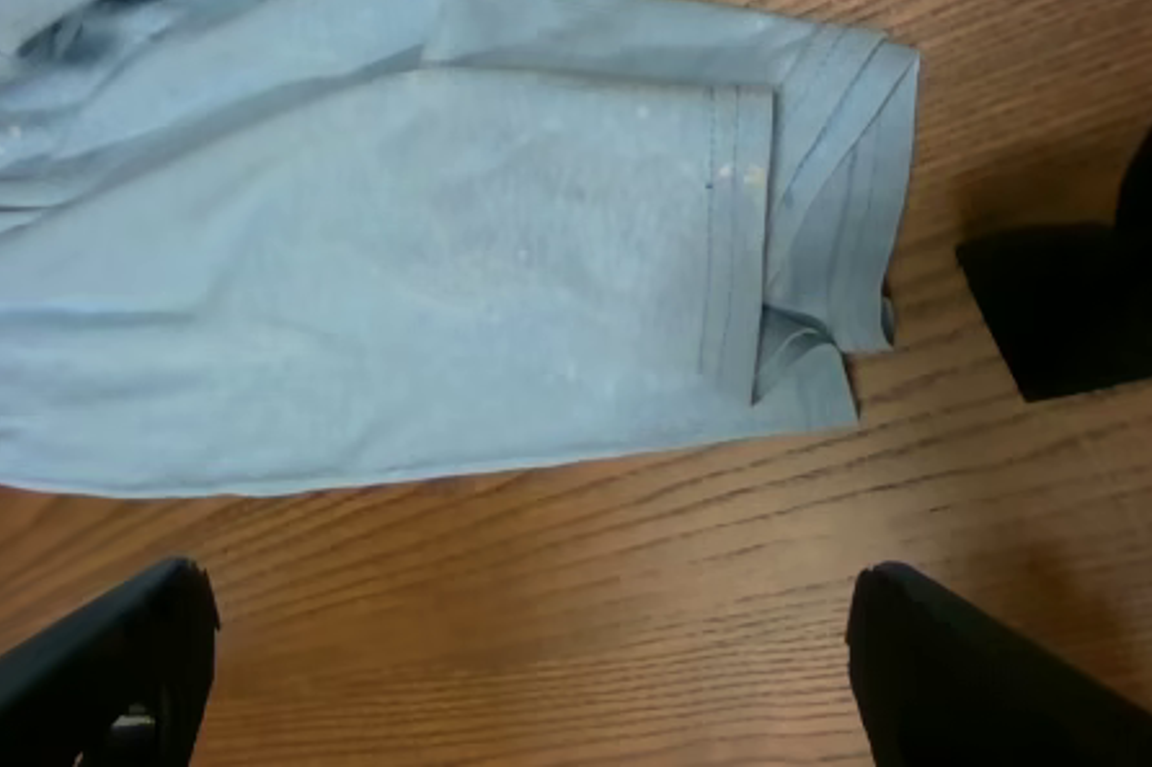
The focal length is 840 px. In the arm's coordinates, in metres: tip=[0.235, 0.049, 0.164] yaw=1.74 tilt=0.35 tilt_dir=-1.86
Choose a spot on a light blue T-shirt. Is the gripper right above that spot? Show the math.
Light blue T-shirt: pixel (207, 213)
Where the gripper would land: (712, 266)
Offset right in the image ≈ -0.186 m
Offset up in the image ≈ 0.004 m
Image right, in the arm's axes = (cos(yaw), sin(yaw)) = (cos(1.74), sin(1.74)) = (-0.168, 0.986)
Image up, in the arm's axes = (-sin(yaw), cos(yaw)) = (-0.986, -0.168)
Move = offset right × image right + offset up × image up = -0.186 × (-0.168, 0.986) + 0.004 × (-0.986, -0.168) = (0.027, -0.184) m
New position = tip + move = (0.235, 0.049) + (0.027, -0.184) = (0.262, -0.135) m
Length of the move = √(0.027² + (-0.184)²) = 0.186 m
Lined up (within 0.02 m)? 0.186 ≥ 0.02, so no
